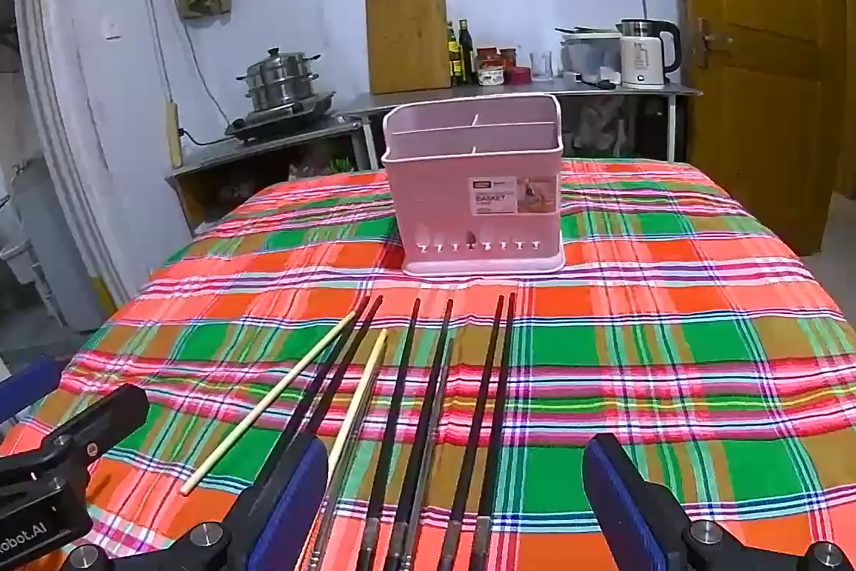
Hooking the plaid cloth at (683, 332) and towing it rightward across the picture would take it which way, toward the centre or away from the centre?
away from the centre
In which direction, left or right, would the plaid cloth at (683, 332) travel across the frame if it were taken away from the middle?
right
